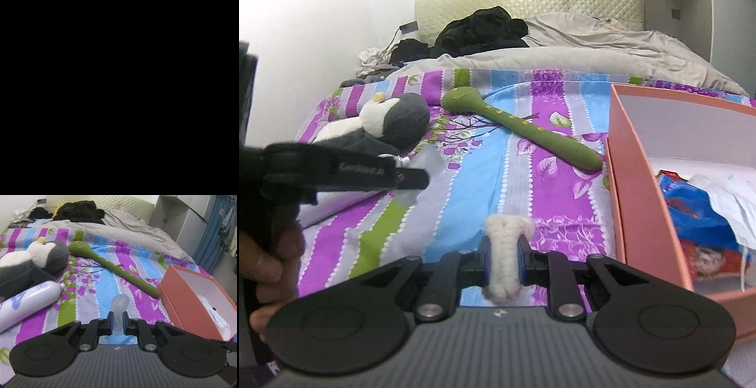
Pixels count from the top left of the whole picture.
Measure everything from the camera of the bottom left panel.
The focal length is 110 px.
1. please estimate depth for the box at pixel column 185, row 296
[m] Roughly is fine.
Approx. 0.27 metres
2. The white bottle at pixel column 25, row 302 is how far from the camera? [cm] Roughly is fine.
Approx. 18 centimetres
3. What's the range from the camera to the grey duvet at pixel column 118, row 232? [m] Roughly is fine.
Approx. 0.59 metres
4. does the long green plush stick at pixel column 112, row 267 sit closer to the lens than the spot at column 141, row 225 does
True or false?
True
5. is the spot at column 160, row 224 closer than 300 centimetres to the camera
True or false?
True
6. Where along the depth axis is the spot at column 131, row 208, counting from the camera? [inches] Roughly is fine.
Approx. 59 inches
